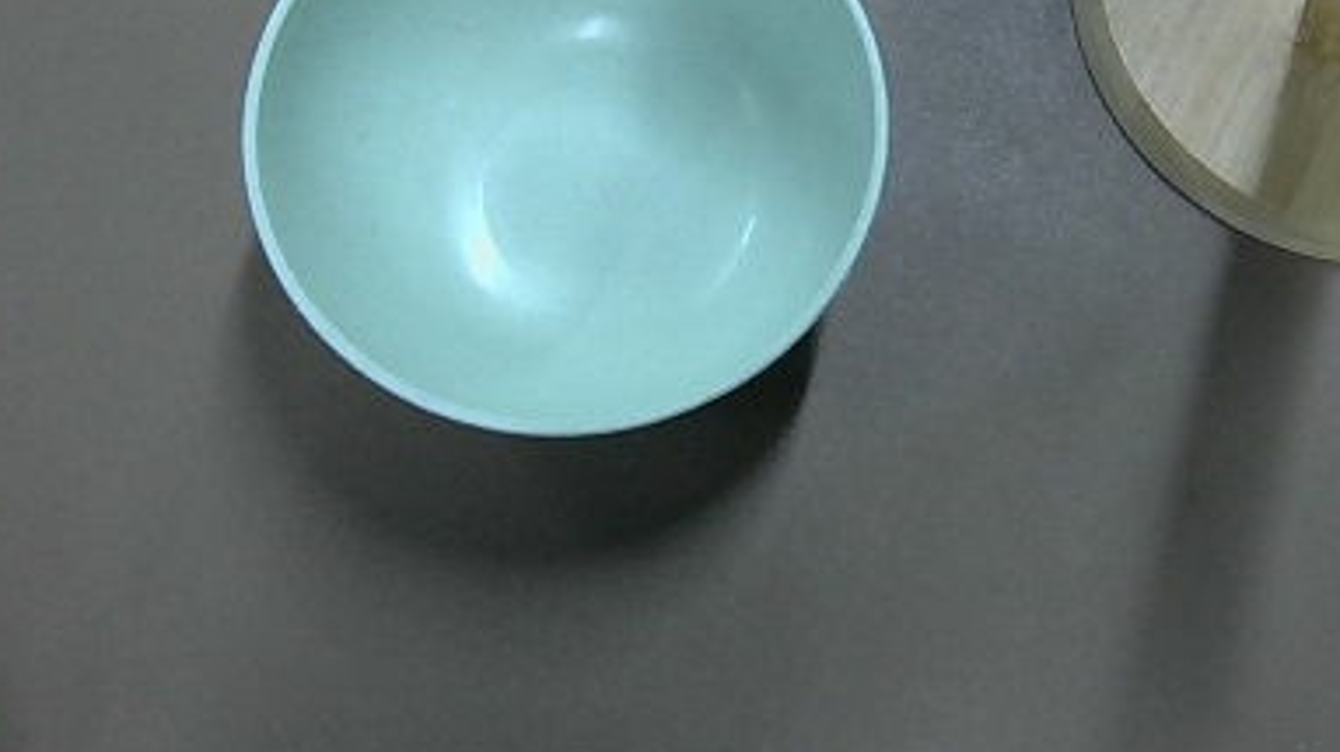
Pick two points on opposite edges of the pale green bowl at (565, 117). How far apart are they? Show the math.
Actual span ≈ 13.3 cm
Edge pixels: (246, 132), (883, 132)
Apparent span = 883 − 246 = 637 px
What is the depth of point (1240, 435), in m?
0.394
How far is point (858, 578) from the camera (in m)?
0.376
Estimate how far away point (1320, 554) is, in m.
0.387
